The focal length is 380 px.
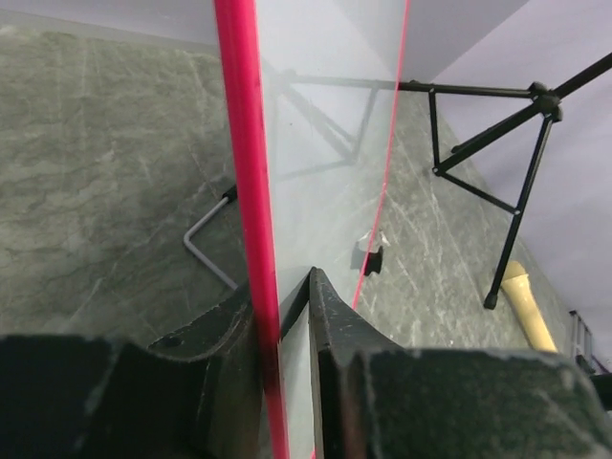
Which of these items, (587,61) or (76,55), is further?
(587,61)

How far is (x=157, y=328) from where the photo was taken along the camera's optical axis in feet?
0.82

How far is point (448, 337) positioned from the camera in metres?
0.49

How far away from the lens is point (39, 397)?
3.2 centimetres

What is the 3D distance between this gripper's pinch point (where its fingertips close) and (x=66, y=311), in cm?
15.6

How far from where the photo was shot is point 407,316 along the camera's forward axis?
451 mm

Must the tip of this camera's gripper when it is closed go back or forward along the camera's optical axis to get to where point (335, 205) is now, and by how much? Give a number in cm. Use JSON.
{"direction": "forward", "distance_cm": 2.0}

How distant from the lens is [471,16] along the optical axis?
2.592 ft

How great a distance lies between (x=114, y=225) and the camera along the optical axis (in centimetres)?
26.4

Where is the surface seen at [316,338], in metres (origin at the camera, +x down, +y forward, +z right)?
(0.023, 0.081, 0.002)

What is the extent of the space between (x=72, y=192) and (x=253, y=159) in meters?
0.23

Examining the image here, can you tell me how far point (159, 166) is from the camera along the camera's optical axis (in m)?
0.31

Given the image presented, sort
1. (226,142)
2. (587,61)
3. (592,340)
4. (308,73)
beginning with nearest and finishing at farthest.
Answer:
(308,73) → (226,142) → (587,61) → (592,340)

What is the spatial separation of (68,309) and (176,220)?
103 millimetres

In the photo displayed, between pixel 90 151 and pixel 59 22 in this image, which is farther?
pixel 59 22

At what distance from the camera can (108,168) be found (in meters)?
0.28

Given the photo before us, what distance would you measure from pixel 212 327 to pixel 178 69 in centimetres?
36.9

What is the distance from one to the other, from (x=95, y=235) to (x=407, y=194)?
47.7 cm

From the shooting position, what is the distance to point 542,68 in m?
0.86

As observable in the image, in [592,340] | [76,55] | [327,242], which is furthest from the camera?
[592,340]

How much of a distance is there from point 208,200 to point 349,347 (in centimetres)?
27.7

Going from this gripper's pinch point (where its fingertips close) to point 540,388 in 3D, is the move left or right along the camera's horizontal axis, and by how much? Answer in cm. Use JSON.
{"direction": "right", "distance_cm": 2.7}

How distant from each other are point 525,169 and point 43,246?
40.10 inches

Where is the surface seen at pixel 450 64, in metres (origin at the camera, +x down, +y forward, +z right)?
(-0.438, 0.972, 0.383)

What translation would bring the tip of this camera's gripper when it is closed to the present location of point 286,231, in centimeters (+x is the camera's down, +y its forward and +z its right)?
(-1.8, -4.0, 0.1)

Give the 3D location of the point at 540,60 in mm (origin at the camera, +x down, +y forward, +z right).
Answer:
(-398, 861, 549)
